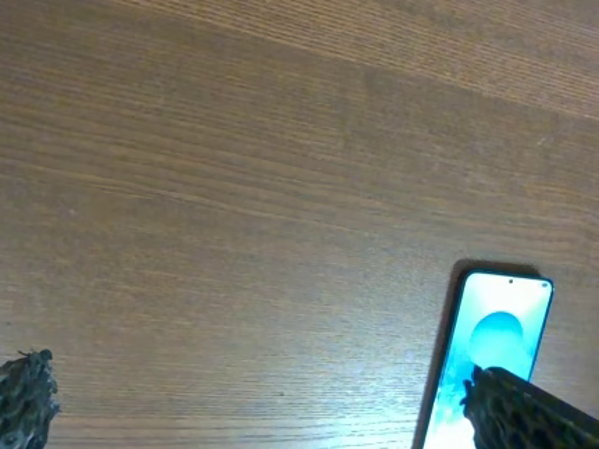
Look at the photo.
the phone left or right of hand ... Right
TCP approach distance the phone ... 195 mm
